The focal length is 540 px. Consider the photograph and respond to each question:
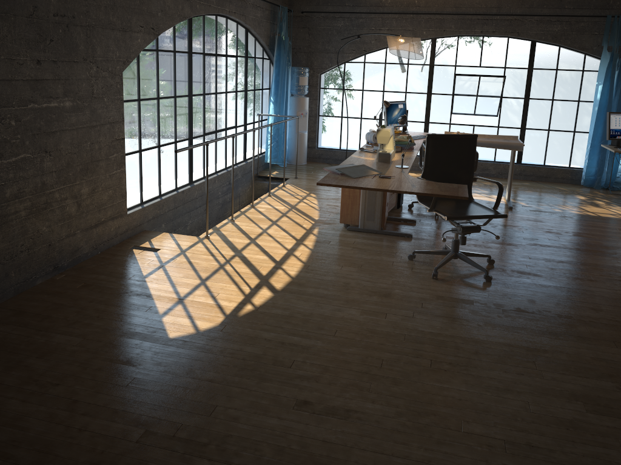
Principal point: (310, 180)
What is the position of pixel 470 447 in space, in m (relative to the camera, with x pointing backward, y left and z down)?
(-2.16, -0.65, 1.08)

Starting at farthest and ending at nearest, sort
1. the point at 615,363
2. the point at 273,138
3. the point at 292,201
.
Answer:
the point at 273,138 > the point at 292,201 > the point at 615,363

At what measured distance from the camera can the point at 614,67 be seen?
6.97 metres

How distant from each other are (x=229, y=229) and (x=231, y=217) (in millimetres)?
269

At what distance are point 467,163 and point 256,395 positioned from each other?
259 cm

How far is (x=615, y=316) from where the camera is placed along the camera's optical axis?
3.40 metres

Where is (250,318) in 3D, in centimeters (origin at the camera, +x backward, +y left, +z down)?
(-319, 36, 82)

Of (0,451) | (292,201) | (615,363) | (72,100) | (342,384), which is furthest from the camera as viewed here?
(292,201)

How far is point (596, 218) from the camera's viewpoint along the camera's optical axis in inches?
228

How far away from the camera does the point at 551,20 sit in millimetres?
7263

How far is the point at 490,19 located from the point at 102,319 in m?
6.49

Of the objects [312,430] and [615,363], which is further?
[615,363]

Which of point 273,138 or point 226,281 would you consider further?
point 273,138

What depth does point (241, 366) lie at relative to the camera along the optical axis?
267 centimetres

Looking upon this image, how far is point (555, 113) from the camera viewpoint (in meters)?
17.2

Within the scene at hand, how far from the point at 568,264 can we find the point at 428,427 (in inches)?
102

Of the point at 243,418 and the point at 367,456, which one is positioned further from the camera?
the point at 243,418

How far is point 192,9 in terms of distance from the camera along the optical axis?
5243 mm

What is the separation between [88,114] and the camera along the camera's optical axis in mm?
3883

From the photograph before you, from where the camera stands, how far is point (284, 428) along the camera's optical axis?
2232 millimetres

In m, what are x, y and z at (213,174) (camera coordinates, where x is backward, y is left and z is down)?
(-6.19, 1.13, -0.07)

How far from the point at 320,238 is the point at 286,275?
0.91m

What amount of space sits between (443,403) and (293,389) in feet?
2.25
